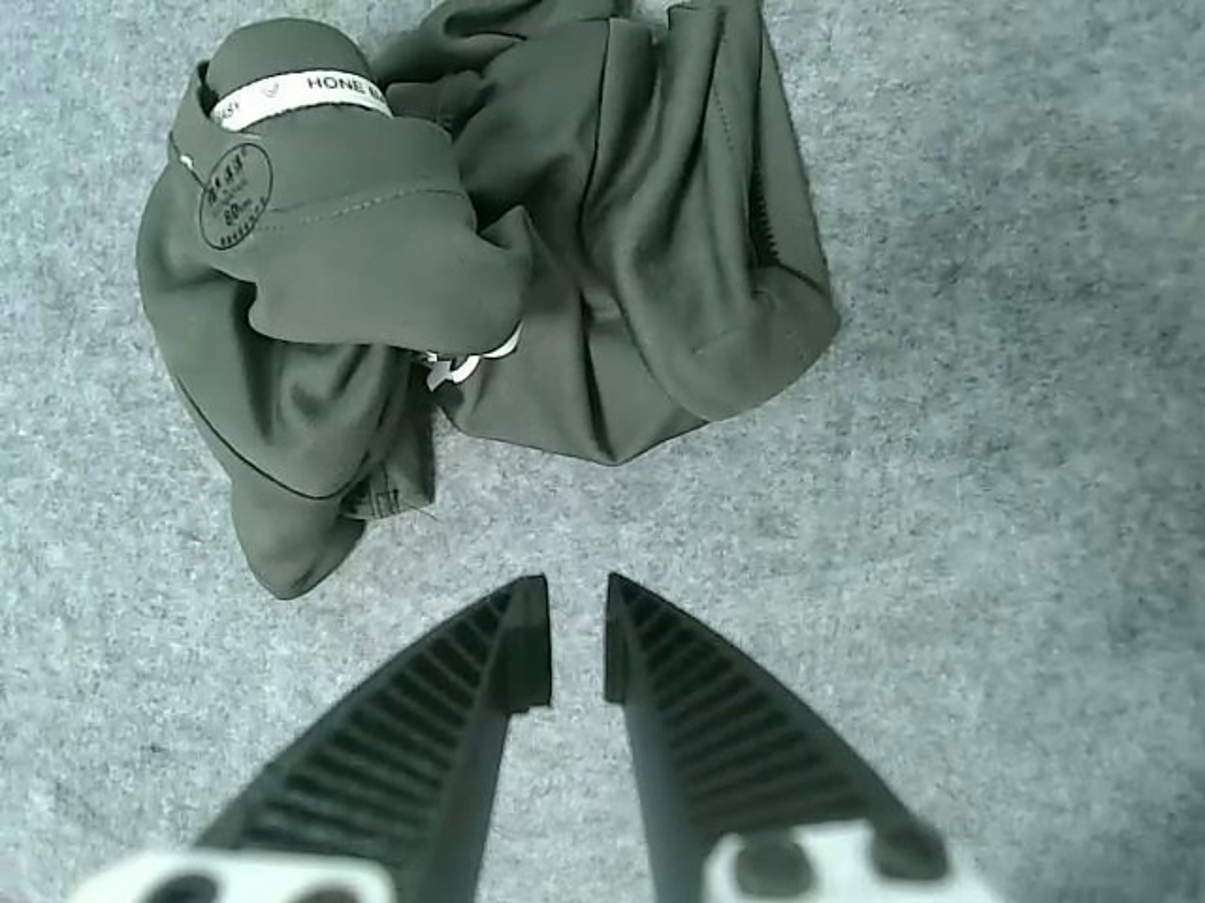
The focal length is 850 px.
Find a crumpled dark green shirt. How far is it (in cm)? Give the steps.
Location: (565, 264)
Endpoints: (162, 356), (785, 100)
Size in pixels = √((785 - 162)² + (356 - 100)²) = 674 px
Actual size ≈ 15.7 cm
Distance = focal length × actual size / size in pixels = 850 × 15.7 / 674 = 19.8 cm
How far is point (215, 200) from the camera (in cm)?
18.6
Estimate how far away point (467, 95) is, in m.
0.204
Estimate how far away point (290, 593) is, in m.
0.238
